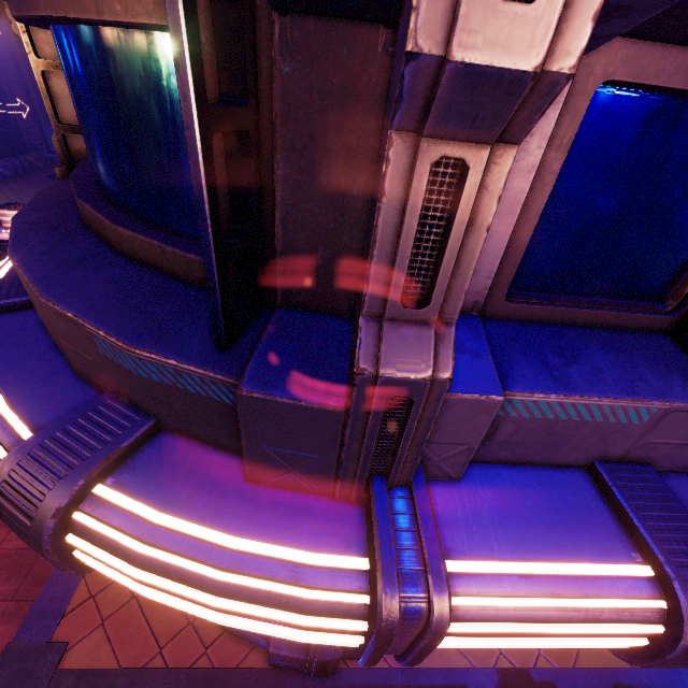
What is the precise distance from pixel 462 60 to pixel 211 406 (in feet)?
6.05

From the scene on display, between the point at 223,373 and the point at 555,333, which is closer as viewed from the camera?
the point at 223,373

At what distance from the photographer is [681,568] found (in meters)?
1.80

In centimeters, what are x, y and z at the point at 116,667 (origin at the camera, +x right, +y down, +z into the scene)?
(-310, 440, 469)

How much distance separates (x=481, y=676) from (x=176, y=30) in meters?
7.43

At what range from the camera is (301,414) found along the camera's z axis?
1613 millimetres

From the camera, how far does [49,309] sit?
7.11 feet

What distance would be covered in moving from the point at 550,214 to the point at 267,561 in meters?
2.46

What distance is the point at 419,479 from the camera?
1917mm

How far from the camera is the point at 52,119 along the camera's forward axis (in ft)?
12.2

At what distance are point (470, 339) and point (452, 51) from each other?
141cm

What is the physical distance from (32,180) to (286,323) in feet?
93.4

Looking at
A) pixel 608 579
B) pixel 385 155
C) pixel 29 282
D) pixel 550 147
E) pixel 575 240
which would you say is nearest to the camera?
pixel 385 155

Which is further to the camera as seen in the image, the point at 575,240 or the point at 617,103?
the point at 575,240

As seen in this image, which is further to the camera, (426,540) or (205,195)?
(426,540)

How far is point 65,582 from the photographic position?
5359 millimetres

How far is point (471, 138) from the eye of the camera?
1010 mm

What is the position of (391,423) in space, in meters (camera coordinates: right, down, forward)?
(0.23, 0.38, 1.64)

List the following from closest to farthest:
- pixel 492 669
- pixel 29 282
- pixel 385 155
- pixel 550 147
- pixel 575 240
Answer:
1. pixel 385 155
2. pixel 550 147
3. pixel 575 240
4. pixel 29 282
5. pixel 492 669

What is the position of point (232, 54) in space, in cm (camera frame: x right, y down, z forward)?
(-44, -115, 137)

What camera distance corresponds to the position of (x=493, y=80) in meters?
0.83

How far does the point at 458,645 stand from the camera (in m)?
1.88

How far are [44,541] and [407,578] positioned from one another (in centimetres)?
183
